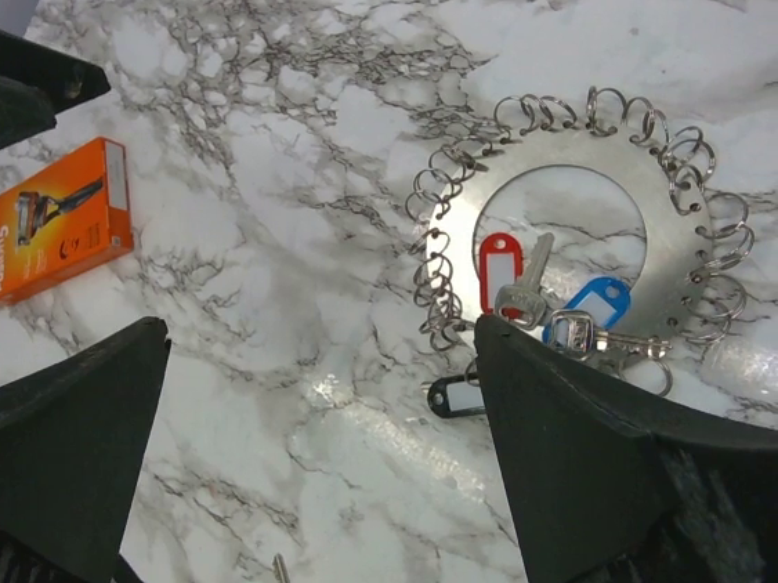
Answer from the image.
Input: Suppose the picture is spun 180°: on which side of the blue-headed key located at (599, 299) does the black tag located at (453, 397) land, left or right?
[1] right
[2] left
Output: [1]
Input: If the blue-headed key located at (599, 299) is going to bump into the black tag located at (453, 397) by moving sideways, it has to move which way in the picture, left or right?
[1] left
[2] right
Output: [1]
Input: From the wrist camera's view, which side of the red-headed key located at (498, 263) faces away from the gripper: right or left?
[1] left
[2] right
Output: [2]
